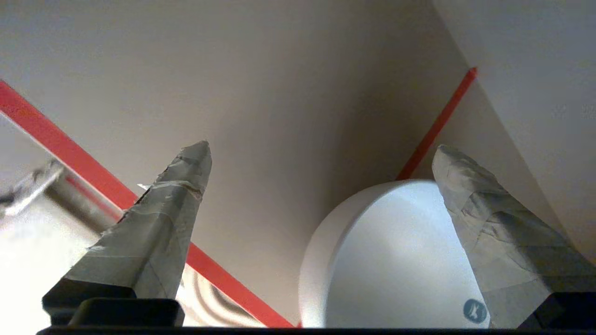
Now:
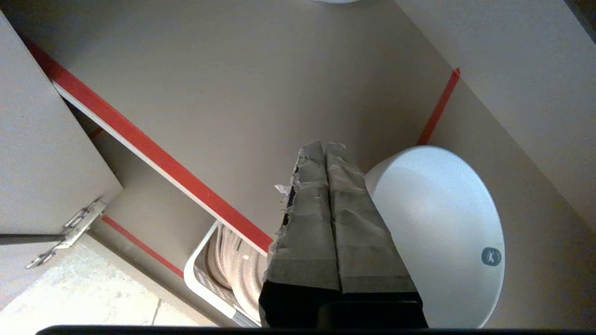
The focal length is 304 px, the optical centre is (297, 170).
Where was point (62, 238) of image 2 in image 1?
[10, 202]
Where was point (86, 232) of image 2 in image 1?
[45, 195]
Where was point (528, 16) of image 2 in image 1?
[575, 19]
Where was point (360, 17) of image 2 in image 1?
out of view
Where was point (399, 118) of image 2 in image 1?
[392, 126]
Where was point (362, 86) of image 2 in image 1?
[353, 84]
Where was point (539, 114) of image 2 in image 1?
[558, 138]
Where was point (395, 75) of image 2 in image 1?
[397, 72]
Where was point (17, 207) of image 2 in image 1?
out of view
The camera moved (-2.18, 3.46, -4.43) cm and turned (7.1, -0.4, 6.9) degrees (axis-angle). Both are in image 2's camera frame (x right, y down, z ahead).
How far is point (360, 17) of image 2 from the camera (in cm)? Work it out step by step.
Same point in image 1: out of view, so can't triangulate
Depth by eye ≈ 28.0 cm
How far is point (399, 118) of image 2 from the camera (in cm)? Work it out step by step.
Same point in image 1: (392, 126)
Lens distortion: small
Corrected for the turn = (392, 126) rotated by (-7.1, 0.4, -6.9) degrees = (389, 153)
Parallax in y = 153 − 118 = 35 px
Pixels from centre = 153 − 170 = -17 px
Depth = (focal length × move down − pixels from centre × move ahead) ÷ parallax = (304 × 3.46 − (-17) × (-4.43)) ÷ 35 = (1051.84 − 75.31) ÷ 35 = 976.53 ÷ 35 = 27.9 cm
